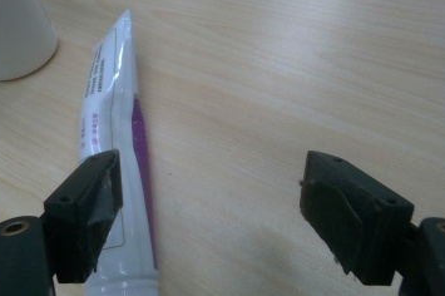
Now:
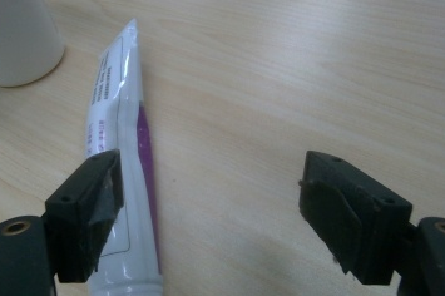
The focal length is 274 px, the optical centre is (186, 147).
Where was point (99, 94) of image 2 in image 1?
[93, 87]
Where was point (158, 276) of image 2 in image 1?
[154, 271]
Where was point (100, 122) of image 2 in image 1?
[94, 115]
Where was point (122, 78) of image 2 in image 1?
[116, 70]
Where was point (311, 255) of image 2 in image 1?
[309, 247]
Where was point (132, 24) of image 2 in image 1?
[126, 15]
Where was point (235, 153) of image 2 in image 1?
[231, 146]
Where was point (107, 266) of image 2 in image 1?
[101, 261]
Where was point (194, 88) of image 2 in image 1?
[190, 80]
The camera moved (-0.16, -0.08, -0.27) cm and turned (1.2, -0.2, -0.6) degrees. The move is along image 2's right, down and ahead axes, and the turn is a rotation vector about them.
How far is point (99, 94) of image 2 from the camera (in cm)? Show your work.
Match in image 1: (93, 87)
Lens distortion: small
Without the rotation = (93, 87) rotated by (-1.2, 0.2, 0.6) degrees = (95, 92)
Shift in x = 95 - 99 = -4 px, too small to triangulate
Depth by eye ≈ 15.5 cm
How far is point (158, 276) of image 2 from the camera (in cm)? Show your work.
Match in image 1: (154, 271)
Lens distortion: small
Without the rotation = (154, 271) rotated by (-1.2, 0.2, 0.6) degrees = (153, 278)
Shift in x = 153 - 158 = -5 px, too small to triangulate
Depth by eye ≈ 10.9 cm
